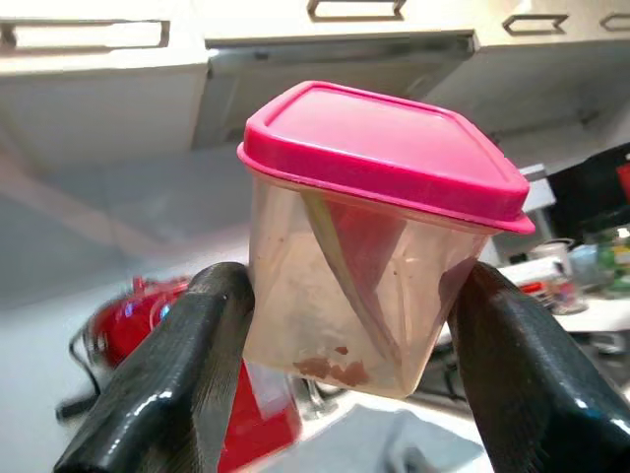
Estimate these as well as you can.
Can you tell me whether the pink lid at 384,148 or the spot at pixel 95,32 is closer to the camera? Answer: The pink lid at 384,148
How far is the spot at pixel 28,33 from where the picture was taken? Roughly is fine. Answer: 46 cm
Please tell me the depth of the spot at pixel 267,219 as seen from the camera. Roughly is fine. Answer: 8 cm
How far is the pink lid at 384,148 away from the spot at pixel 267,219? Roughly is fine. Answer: 3 cm
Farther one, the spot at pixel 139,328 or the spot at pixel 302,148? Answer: The spot at pixel 139,328
